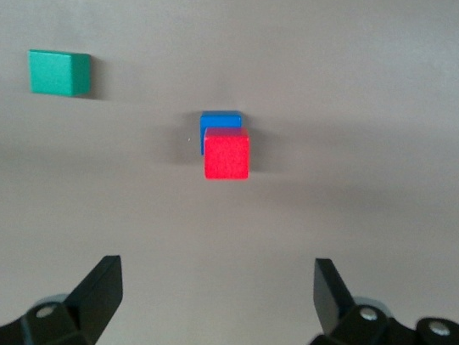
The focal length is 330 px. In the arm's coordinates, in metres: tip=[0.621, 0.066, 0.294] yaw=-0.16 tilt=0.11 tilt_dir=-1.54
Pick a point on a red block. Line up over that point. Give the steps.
Red block: pixel (226, 145)
Going straight down, the gripper lands at: (227, 163)
Offset right in the image ≈ 0.001 m
Offset up in the image ≈ 0.020 m
Image right, in the arm's axes = (cos(yaw), sin(yaw)) = (cos(-0.16), sin(-0.16)) = (0.987, -0.159)
Image up, in the arm's axes = (-sin(yaw), cos(yaw)) = (0.159, 0.987)
Move = offset right × image right + offset up × image up = 0.001 × (0.987, -0.159) + 0.020 × (0.159, 0.987) = (0.004, 0.020) m
New position = tip + move = (0.621, 0.066) + (0.004, 0.020) = (0.625, 0.086) m
Length of the move = √(0.004² + 0.020²) = 0.02040 m
Lined up before moving (within 0.02 m)? 0.02040 ≥ 0.02, so no
